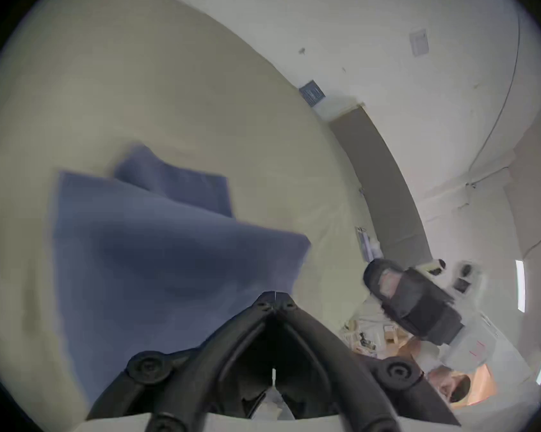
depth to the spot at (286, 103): 0.564 m
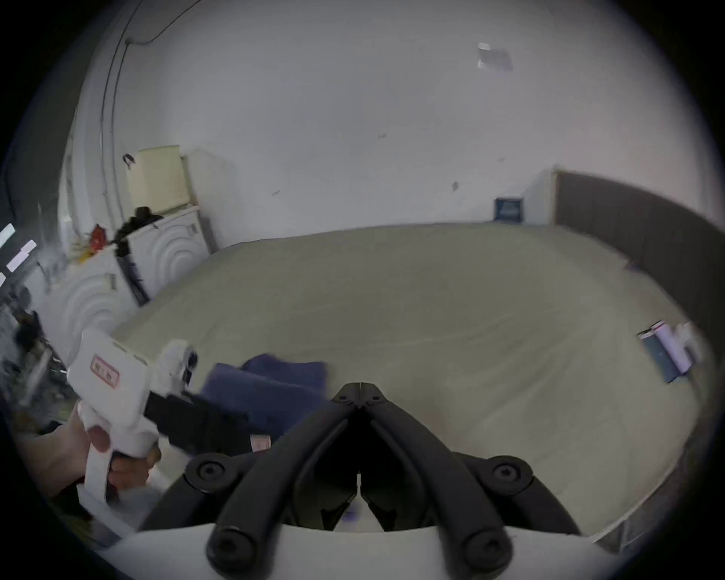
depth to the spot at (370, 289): 0.482 m
